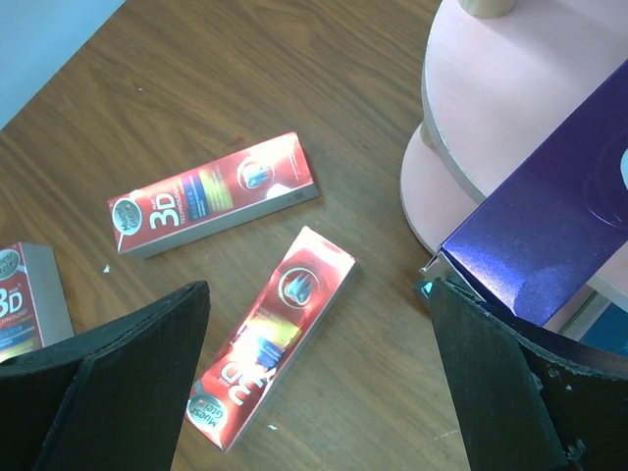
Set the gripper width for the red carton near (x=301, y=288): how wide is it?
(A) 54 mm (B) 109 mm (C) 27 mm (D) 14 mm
(A) 54 mm
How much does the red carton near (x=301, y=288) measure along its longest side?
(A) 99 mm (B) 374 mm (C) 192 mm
(C) 192 mm
